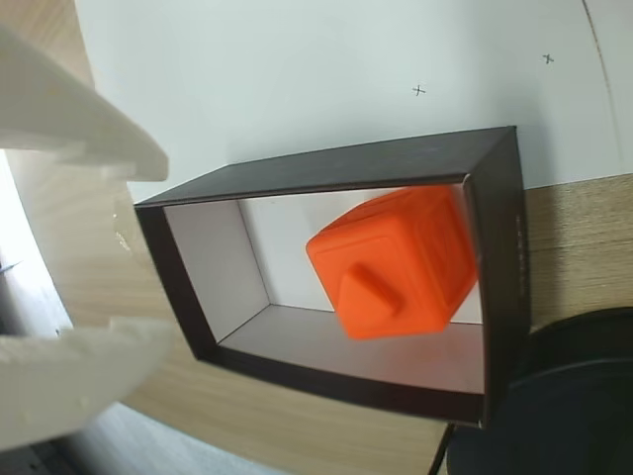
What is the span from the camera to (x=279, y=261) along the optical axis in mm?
249

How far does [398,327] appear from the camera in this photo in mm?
168

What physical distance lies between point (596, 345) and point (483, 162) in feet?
0.330

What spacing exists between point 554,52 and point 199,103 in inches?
7.27

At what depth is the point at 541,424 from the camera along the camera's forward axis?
166 mm

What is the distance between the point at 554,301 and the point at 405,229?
3.20 inches

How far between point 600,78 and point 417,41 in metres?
0.072

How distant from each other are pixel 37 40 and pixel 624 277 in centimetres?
47.7

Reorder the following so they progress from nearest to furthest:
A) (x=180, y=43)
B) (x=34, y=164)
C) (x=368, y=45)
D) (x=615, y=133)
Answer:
1. (x=615, y=133)
2. (x=368, y=45)
3. (x=180, y=43)
4. (x=34, y=164)

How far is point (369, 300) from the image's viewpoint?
166 millimetres

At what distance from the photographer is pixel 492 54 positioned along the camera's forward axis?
0.470ft

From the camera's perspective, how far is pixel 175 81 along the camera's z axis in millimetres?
245

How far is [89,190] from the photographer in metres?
0.367

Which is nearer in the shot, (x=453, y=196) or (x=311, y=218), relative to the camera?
(x=453, y=196)

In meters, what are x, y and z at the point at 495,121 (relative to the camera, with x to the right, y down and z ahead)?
(0.070, -0.039, 0.154)

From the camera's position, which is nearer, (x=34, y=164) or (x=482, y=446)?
(x=482, y=446)

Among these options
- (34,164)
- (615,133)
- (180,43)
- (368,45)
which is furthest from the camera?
(34,164)

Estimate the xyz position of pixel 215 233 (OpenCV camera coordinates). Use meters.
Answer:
(-0.048, 0.004, 0.234)

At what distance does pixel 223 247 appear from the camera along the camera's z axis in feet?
0.784

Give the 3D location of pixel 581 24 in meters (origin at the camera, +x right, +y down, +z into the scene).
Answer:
(0.094, -0.069, 0.117)

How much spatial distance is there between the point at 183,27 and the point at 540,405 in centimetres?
26.3

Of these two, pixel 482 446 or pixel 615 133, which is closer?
pixel 615 133

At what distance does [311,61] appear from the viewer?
7.45 inches
